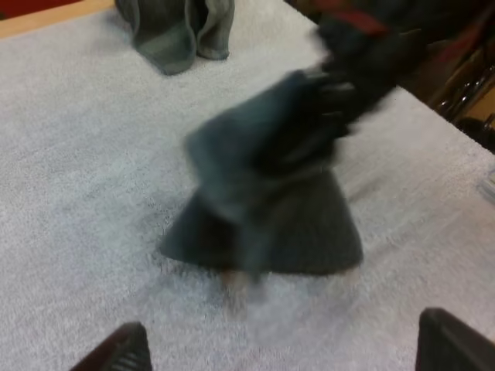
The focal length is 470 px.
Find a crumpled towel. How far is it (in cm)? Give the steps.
Position in the image: (174, 32)
Edges: (132, 37), (228, 37)
Span in pixels = 228 - 132 = 96 px
Physical span ≈ 12.3 cm
Distance from the camera = focal length × physical span / span in pixels = 470 × 12.3 / 96 = 60.2 cm
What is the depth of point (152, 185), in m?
0.484
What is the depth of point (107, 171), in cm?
48.2
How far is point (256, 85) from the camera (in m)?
0.621
